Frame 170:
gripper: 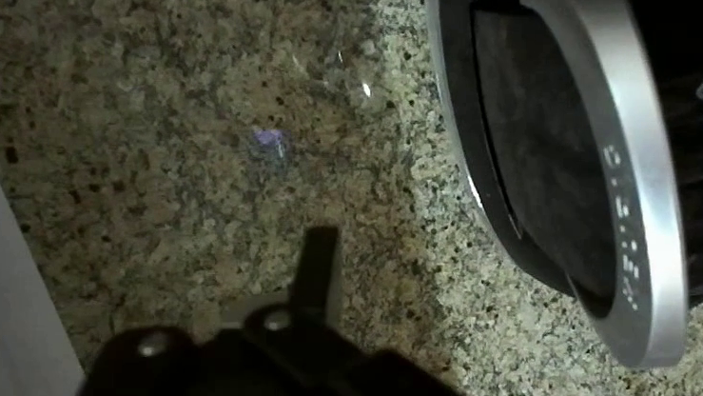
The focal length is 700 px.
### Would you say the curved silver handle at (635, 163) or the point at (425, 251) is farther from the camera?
point at (425, 251)

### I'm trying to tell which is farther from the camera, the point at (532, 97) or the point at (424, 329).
point at (424, 329)

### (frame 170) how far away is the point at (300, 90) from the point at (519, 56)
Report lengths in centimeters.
26.8

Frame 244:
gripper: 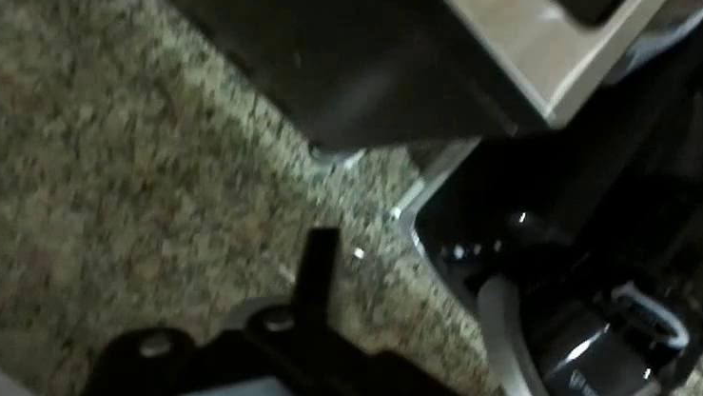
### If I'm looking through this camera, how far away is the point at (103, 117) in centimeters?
59.1

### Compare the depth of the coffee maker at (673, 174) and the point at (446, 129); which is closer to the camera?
point at (446, 129)

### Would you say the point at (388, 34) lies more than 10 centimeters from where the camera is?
Yes.

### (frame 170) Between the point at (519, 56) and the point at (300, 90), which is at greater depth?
point at (300, 90)

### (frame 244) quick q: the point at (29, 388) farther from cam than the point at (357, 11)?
Yes.

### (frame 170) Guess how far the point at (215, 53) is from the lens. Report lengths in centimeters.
48.0

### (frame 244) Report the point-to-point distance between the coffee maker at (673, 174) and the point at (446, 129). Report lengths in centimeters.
17.7

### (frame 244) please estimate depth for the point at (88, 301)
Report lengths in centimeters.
59.4

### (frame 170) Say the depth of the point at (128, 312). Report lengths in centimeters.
51.5

